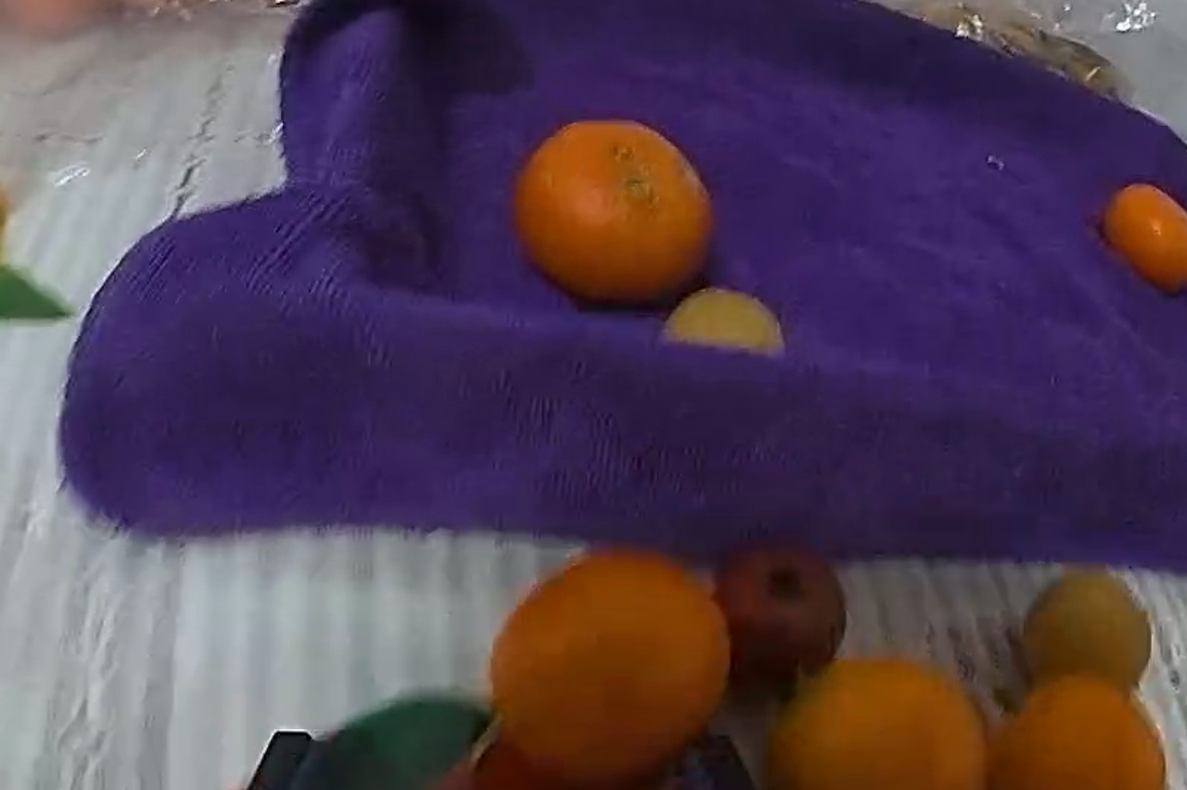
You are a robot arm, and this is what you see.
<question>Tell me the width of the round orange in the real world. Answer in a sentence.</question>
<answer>The round orange measures 1.3 in across.</answer>
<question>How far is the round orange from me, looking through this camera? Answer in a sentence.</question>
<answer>From where the picture was taken, the round orange is about 4.6 in away.</answer>
